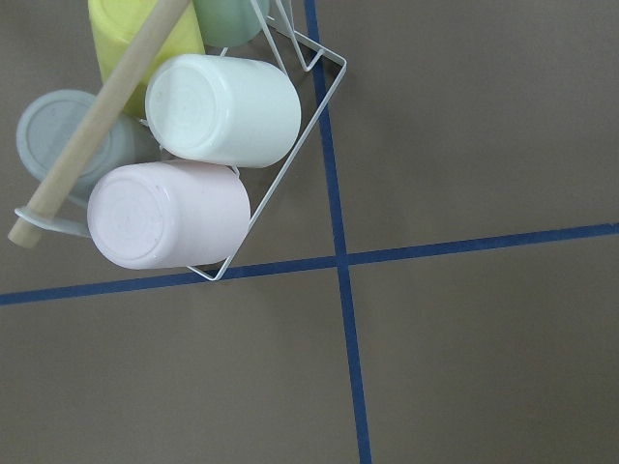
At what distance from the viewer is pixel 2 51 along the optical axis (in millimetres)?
422

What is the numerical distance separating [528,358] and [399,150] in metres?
0.209

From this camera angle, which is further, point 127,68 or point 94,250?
point 94,250

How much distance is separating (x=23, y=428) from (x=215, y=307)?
0.200 metres

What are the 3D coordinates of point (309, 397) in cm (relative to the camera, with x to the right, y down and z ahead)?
(0.0, 14.0, 38.5)

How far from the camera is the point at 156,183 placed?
238mm

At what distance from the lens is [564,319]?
382mm

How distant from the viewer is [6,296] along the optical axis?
403 mm

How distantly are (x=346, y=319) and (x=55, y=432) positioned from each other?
274 millimetres

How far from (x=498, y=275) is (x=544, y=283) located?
39mm

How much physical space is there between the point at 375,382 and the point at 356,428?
42 millimetres

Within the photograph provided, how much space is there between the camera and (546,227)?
389mm

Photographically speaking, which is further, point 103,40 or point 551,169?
point 551,169

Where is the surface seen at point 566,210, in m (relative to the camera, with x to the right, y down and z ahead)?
(0.222, -0.021, 0.389)

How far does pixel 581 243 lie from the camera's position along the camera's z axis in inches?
15.21

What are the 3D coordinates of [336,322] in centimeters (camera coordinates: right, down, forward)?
(2.3, 7.6, 38.9)

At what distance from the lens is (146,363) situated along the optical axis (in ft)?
1.290

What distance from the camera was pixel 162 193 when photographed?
0.238m

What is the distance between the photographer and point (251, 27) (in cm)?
32.1

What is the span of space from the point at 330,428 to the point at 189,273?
0.181 metres

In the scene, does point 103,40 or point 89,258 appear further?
point 89,258
